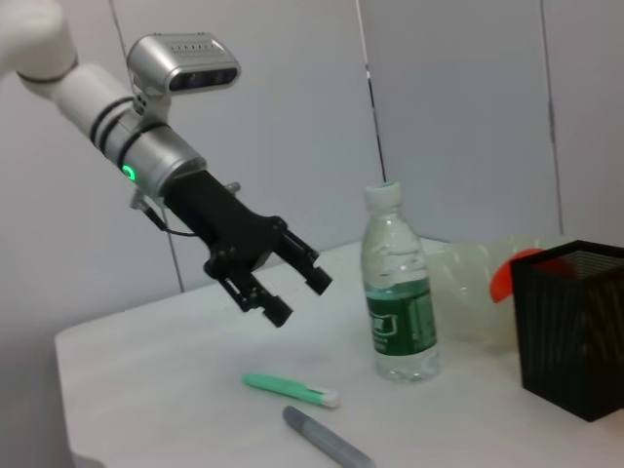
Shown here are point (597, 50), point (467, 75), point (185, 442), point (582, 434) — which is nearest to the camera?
point (582, 434)

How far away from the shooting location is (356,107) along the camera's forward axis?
104.3 cm

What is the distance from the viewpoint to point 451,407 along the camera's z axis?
0.492m

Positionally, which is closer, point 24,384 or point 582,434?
point 582,434

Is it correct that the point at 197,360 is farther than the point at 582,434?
Yes

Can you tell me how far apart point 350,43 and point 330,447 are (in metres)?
0.754

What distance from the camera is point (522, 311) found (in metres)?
0.474

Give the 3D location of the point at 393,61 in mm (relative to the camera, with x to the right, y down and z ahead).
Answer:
(122, -284, 970)

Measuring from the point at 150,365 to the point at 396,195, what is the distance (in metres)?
0.371

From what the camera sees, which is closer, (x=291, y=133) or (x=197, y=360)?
(x=197, y=360)

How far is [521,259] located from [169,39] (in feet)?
1.079

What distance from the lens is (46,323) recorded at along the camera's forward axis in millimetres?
887

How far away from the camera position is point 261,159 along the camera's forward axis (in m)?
0.986

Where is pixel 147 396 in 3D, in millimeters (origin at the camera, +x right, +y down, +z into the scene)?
(-176, 166, 612)

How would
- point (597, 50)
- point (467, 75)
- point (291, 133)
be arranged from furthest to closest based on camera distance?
point (291, 133), point (467, 75), point (597, 50)

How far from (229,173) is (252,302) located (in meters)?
0.512

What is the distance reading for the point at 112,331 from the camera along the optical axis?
32.87 inches

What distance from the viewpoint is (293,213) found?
1.027 meters

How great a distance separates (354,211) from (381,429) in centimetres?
63.2

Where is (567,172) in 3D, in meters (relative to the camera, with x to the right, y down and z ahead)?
(0.299, -0.076, 0.715)

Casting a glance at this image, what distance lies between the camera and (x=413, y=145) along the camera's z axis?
0.983m

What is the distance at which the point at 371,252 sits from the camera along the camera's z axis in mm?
525

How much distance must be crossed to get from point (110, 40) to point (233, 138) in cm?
22.7
